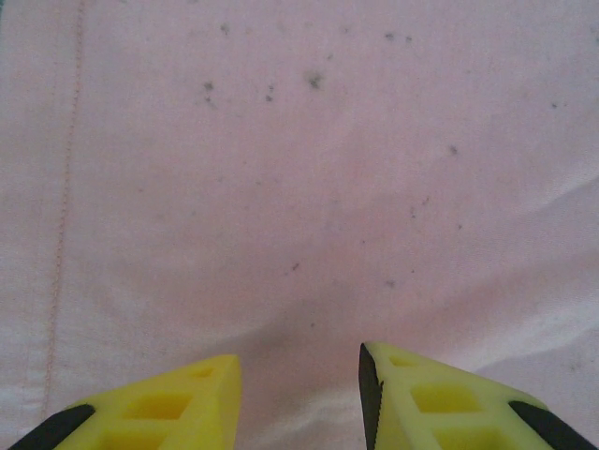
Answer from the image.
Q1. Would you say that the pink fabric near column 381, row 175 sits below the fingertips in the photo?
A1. No.

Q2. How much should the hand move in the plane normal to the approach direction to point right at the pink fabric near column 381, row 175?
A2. 2.7 cm right, then 3.4 cm up.

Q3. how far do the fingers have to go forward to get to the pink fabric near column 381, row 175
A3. 4.8 cm.

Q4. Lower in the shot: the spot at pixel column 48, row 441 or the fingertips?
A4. The spot at pixel column 48, row 441.

